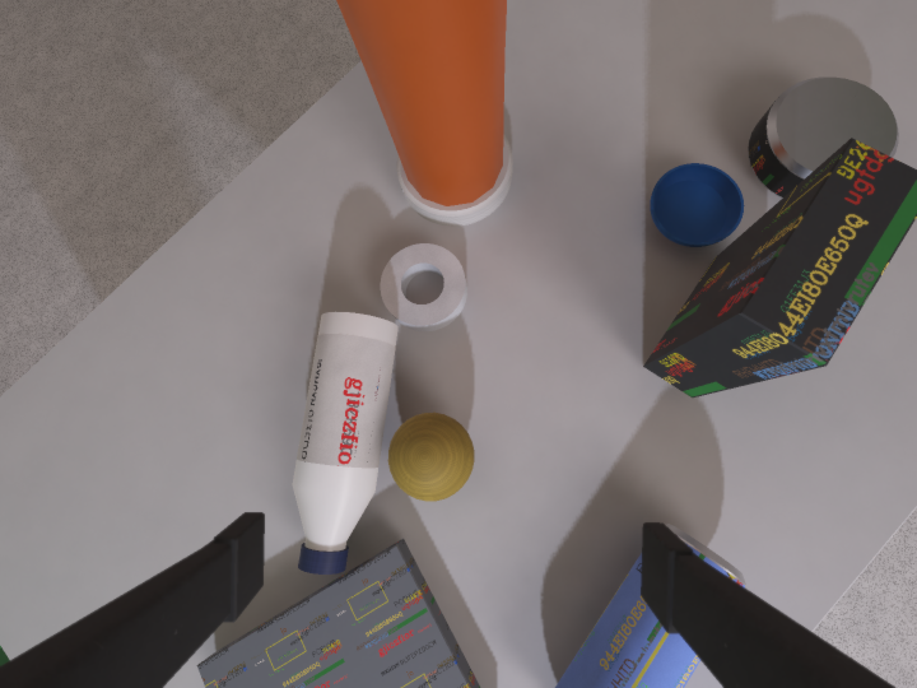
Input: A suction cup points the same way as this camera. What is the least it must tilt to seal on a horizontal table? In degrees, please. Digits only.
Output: 13
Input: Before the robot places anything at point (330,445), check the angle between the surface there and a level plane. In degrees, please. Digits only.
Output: 5
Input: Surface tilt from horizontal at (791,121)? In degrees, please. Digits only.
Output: 0
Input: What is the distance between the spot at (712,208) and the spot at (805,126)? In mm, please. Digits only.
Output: 75
